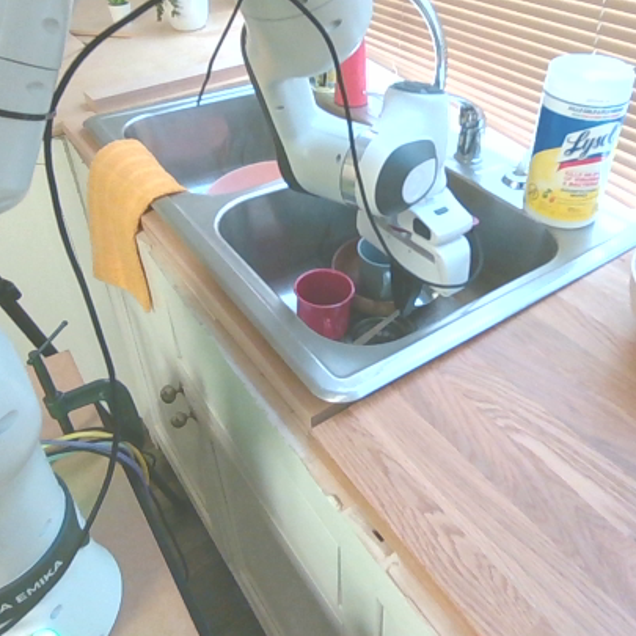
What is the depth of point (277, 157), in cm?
71.4
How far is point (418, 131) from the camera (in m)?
0.69
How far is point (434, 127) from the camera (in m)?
0.71
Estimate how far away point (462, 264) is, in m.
0.77
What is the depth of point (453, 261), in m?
0.76
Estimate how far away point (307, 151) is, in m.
0.69
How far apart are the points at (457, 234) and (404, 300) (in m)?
0.17
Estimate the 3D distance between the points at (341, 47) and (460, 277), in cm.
37.5
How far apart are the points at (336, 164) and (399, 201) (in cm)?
8.1
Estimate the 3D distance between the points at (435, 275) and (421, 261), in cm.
2.9
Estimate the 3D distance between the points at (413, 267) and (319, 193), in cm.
18.5
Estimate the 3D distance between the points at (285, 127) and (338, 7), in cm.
21.6
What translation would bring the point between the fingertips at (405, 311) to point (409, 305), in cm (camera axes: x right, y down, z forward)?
0.3, -1.1, -2.0
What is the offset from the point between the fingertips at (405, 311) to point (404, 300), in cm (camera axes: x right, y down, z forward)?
-0.5, -1.8, -2.9
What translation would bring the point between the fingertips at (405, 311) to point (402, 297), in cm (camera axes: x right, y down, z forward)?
-0.7, -2.3, -2.8
